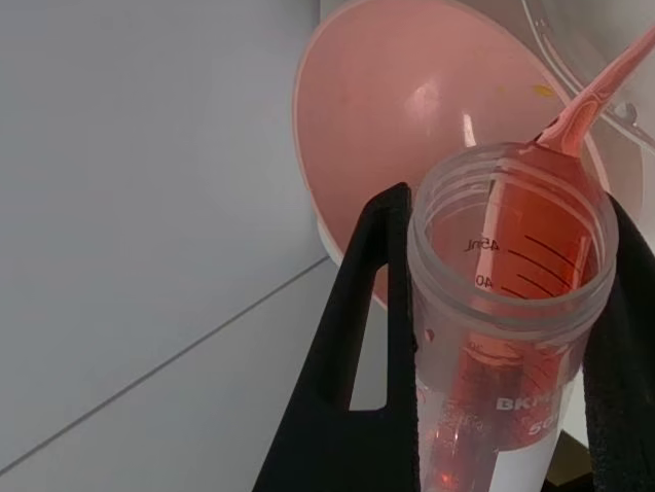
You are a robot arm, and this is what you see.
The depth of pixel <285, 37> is 34.5 cm.
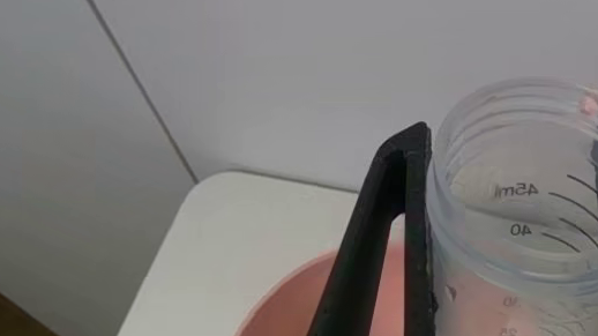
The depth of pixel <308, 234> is 48.2 cm.
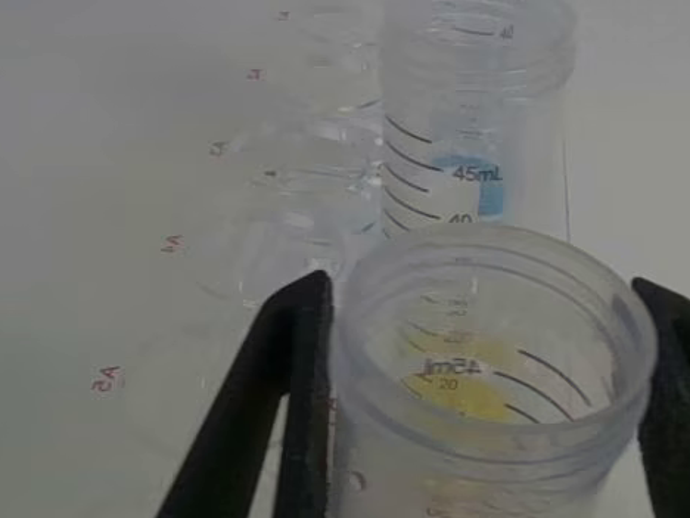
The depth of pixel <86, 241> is 30.3 cm.
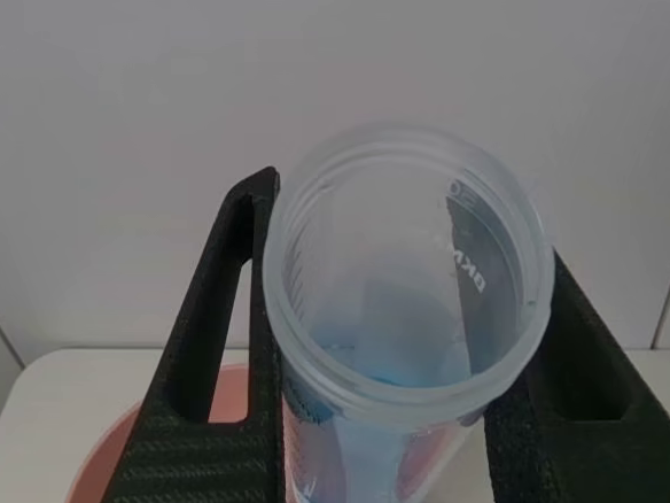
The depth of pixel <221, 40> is 30.5 cm.
